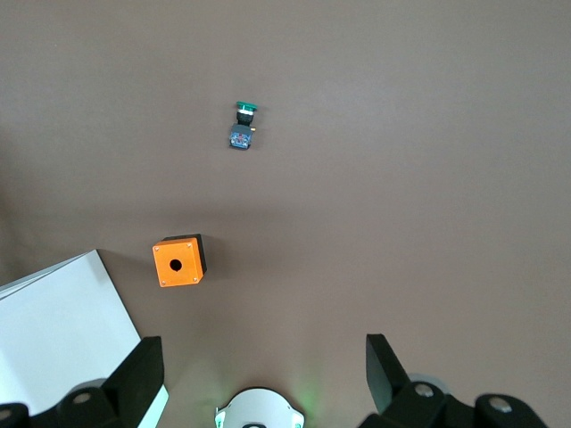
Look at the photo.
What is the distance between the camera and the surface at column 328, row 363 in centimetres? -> approx. 72cm
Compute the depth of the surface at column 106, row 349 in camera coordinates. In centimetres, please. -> approx. 59cm
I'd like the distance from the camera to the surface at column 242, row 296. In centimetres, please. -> approx. 69cm
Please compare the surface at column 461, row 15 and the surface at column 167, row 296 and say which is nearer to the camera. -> the surface at column 461, row 15
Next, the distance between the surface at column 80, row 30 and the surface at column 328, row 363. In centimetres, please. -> approx. 78cm
